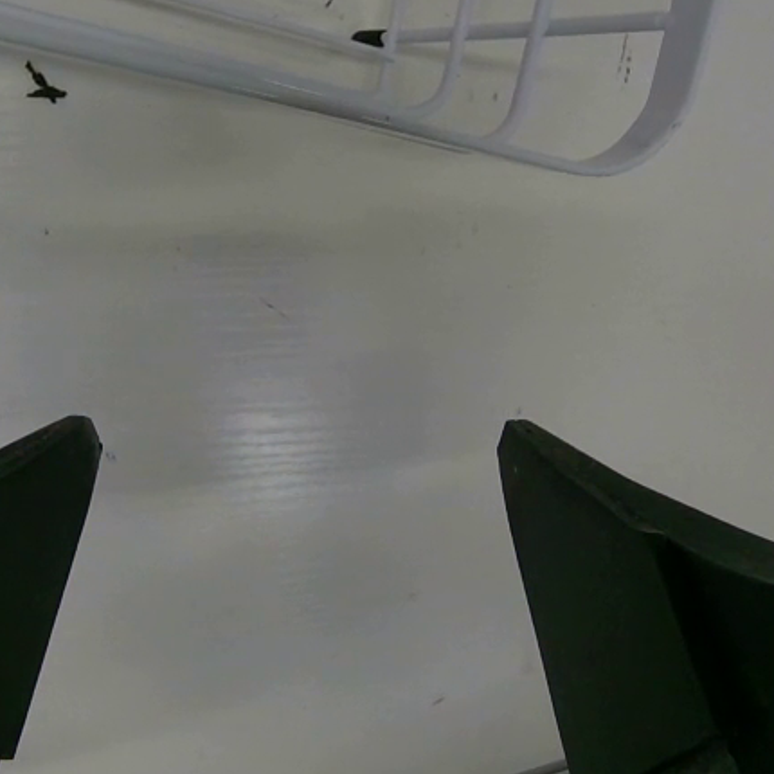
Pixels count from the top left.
Measure the sideways offset of the white dish rack at (330, 65) from the jaws. I need it in metres. Digits only. Positive means right.
=> 0.007
How much further along its pointing direction must the tool tip go to reach the level of the white dish rack at (330, 65), in metres? Digits only.
=> 0.125
